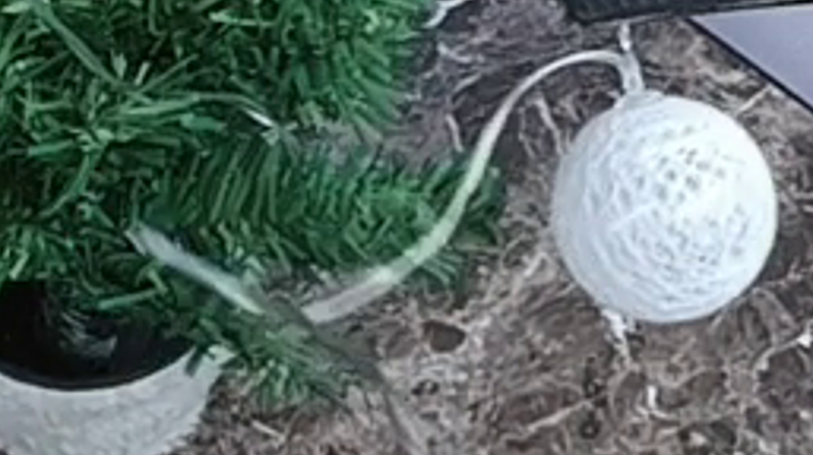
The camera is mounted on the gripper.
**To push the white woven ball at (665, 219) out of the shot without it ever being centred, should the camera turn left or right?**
left

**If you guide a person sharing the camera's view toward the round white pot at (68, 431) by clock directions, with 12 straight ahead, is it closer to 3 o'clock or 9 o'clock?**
9 o'clock

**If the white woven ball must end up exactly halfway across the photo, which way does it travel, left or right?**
left

